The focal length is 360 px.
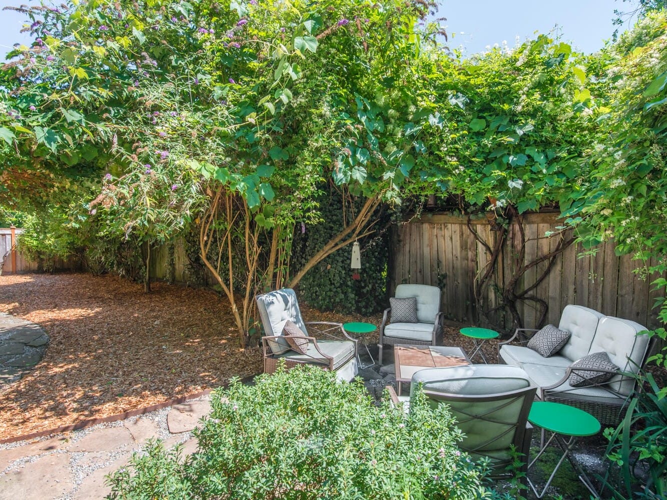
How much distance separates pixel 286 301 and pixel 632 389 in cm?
290

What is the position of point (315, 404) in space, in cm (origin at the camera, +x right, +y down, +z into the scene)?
(-8, 66, 153)

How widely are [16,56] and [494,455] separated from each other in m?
4.58

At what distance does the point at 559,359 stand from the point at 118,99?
182 inches

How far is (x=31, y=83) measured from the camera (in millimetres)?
2951

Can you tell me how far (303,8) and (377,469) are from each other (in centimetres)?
357

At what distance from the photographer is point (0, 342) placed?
4531 millimetres

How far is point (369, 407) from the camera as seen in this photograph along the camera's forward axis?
1.58 m

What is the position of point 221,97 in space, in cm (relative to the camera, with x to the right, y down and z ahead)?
(-104, -141, 329)

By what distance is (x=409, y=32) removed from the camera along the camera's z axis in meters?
3.27

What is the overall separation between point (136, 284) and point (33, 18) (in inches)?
265

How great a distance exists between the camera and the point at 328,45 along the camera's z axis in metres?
3.29

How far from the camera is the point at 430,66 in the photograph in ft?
12.0

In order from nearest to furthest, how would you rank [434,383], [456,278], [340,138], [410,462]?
[410,462] < [434,383] < [340,138] < [456,278]

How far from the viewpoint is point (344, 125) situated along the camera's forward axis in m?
3.39

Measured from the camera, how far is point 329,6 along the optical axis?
307 centimetres

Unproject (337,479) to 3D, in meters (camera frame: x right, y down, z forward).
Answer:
(0.01, 0.73, 1.14)

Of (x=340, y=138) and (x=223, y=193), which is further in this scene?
(x=223, y=193)

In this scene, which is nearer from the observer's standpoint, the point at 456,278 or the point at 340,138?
the point at 340,138

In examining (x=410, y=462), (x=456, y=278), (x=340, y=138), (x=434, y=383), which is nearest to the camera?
(x=410, y=462)

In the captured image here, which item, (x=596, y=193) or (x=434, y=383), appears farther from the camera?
(x=596, y=193)

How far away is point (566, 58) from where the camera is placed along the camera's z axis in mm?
3430

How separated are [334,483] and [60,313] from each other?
6.78m
